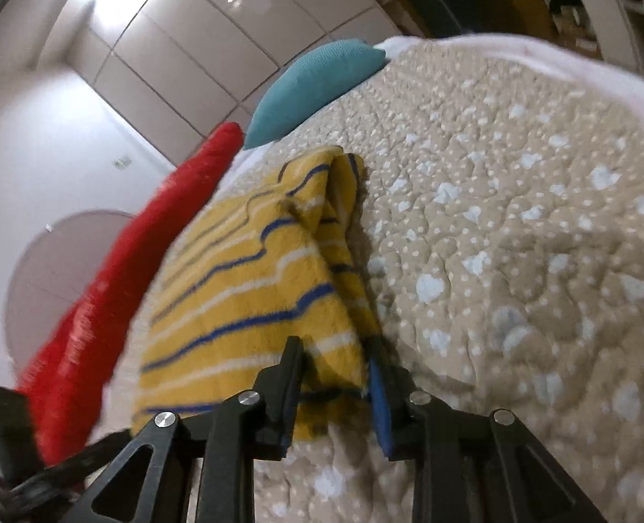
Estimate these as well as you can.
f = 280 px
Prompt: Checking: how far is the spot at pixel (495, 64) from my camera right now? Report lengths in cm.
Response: 19.7 centimeters.

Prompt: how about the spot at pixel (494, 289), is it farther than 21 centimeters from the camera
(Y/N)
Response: N.

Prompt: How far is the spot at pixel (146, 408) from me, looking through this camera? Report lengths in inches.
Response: 5.7 inches.

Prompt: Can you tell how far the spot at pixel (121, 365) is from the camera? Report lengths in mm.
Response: 488 millimeters.

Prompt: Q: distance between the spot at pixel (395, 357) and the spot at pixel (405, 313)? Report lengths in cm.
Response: 2.1 centimeters.

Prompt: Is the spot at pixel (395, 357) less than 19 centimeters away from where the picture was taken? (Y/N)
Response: Y.

